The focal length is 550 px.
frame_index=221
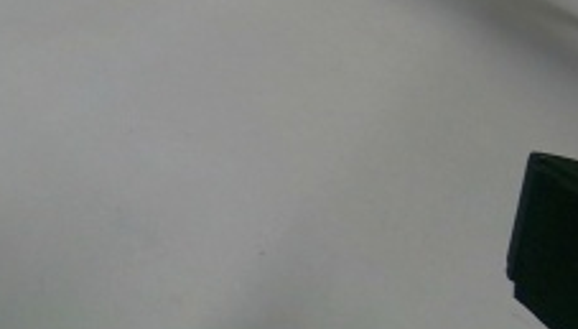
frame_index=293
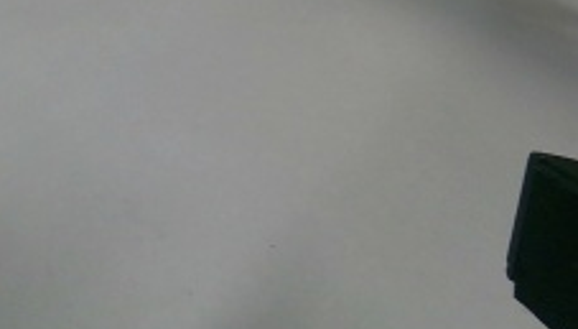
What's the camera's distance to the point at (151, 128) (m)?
0.217
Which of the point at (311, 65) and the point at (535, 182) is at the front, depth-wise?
point at (535, 182)
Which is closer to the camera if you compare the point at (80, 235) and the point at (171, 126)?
point at (80, 235)
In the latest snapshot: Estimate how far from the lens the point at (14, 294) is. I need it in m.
0.151
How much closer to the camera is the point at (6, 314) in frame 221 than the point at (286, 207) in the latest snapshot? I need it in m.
0.063
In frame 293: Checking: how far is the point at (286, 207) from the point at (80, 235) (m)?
0.078
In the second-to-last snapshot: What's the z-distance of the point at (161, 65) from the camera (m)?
0.256
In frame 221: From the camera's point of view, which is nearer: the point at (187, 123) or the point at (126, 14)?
point at (187, 123)
